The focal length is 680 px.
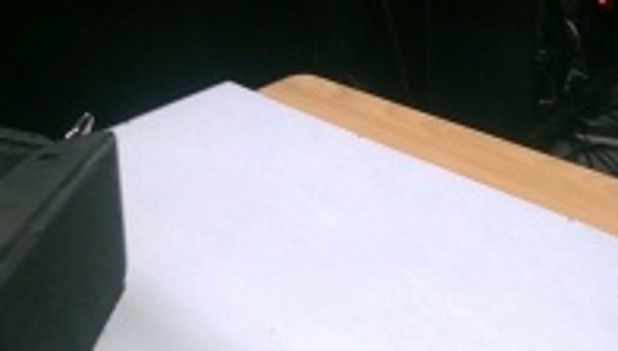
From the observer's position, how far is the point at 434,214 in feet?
1.58

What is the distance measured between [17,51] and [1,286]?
3.875ft

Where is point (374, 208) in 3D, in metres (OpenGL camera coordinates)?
(0.047, -0.023, -0.495)

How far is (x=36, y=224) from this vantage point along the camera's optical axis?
0.07 meters

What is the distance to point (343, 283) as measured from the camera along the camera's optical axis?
425 mm

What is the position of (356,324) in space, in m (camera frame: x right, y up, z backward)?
(0.026, -0.084, -0.394)

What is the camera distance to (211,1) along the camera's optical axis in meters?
1.34

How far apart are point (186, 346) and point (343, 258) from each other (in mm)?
116

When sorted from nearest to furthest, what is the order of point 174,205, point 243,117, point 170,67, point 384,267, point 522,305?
point 522,305 < point 384,267 < point 174,205 < point 243,117 < point 170,67

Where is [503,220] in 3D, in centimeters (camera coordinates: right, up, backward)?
(13.2, -3.0, -46.7)

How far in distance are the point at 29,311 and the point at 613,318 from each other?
37.1 cm

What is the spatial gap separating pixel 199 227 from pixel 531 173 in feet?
0.87

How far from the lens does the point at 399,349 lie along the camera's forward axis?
374 mm

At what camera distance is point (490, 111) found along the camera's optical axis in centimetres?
163.4

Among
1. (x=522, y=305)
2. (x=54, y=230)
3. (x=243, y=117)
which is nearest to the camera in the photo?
(x=54, y=230)

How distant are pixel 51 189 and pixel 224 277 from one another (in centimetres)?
36.7

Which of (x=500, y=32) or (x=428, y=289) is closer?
(x=428, y=289)

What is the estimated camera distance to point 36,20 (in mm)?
1132

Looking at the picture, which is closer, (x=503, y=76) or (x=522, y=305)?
(x=522, y=305)

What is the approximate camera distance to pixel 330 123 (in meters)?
0.62

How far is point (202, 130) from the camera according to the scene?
624mm

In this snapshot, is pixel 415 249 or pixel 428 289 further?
pixel 415 249
